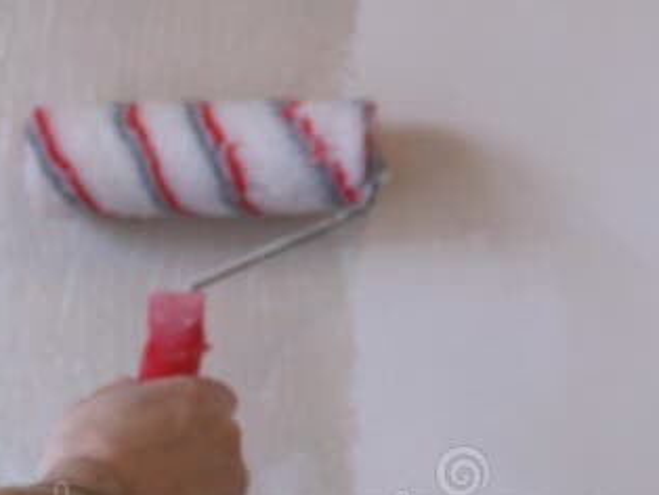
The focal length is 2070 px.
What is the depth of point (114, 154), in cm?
119.3
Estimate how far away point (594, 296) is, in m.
1.19
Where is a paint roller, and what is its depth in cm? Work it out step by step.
Position in the image: (204, 181)
Opposite edges: (32, 194), (380, 168)
Apparent span = √((380 − 32)² + (194 − 168)²) = 349 px
True span ≈ 20.0 cm
Depth = focal length × true span ÷ apparent span = 2070 × 20.0 ÷ 349 = 118.6 cm
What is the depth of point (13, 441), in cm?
125.8
